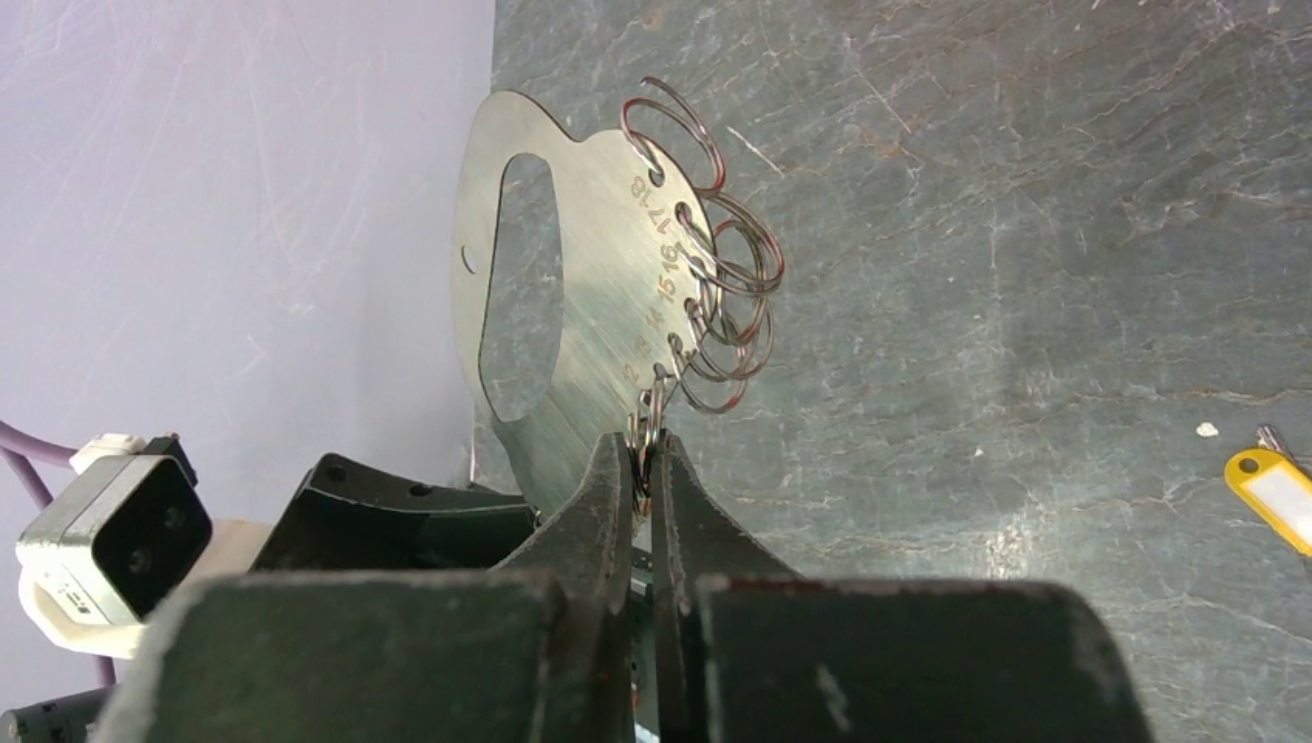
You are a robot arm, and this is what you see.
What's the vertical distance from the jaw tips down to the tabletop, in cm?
around 27.6 cm

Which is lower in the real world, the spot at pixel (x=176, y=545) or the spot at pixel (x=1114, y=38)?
the spot at pixel (x=1114, y=38)

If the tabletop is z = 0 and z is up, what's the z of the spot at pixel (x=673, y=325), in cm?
around 28.9 cm

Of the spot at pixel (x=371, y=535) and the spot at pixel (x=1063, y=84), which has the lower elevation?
the spot at pixel (x=1063, y=84)

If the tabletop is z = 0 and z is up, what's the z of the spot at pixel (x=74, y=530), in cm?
around 36.5 cm

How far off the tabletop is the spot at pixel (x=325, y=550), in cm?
around 29.3 cm

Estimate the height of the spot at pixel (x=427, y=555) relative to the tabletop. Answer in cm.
around 25.9 cm

